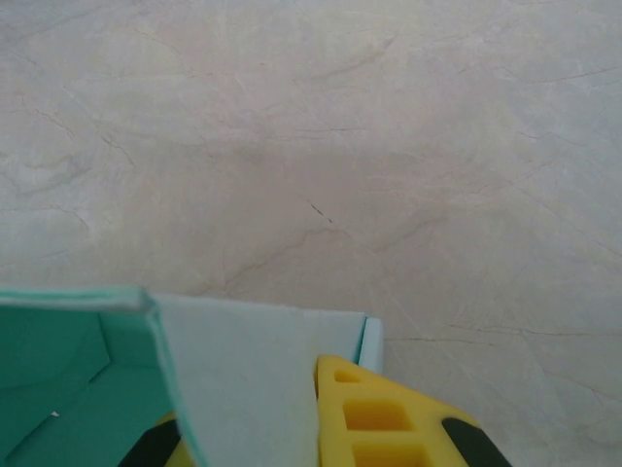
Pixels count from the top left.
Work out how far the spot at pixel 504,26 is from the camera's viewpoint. Roughly 243 mm.
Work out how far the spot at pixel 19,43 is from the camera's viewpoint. Roughly 408 mm.
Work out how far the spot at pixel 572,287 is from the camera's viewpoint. Roughly 168 mm.
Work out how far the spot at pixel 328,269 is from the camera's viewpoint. Roughly 203 mm.
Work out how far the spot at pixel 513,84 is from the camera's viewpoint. Roughly 223 mm.
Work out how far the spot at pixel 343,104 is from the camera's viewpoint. Roughly 250 mm.
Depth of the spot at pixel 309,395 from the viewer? The depth is 72 mm.
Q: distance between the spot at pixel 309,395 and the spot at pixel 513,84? 227 mm
